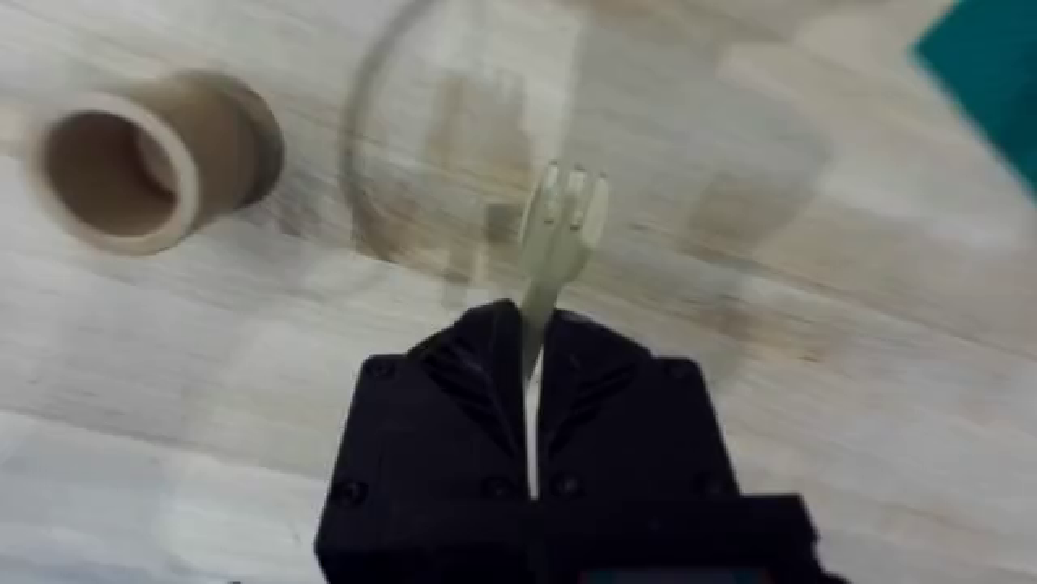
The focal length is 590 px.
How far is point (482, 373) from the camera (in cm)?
14.9
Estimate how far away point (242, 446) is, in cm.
31.8
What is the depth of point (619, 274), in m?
0.289
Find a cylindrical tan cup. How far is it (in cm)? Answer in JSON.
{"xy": [132, 161], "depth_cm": 24.8}
